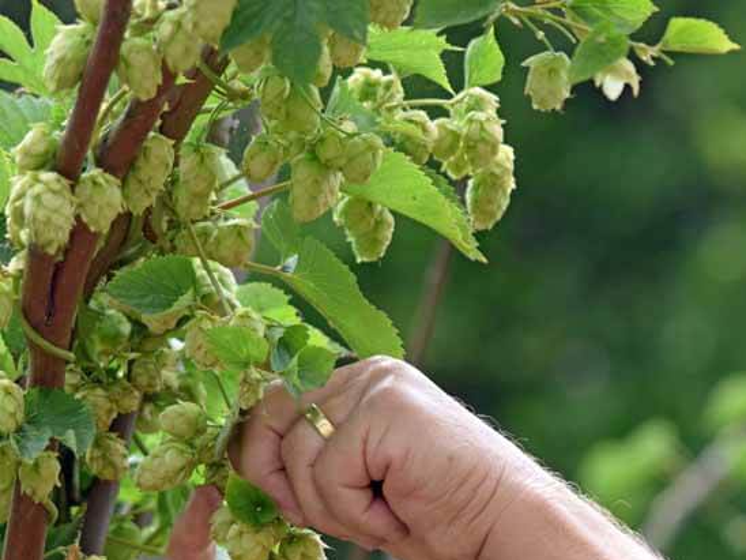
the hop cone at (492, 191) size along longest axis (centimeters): 3.3
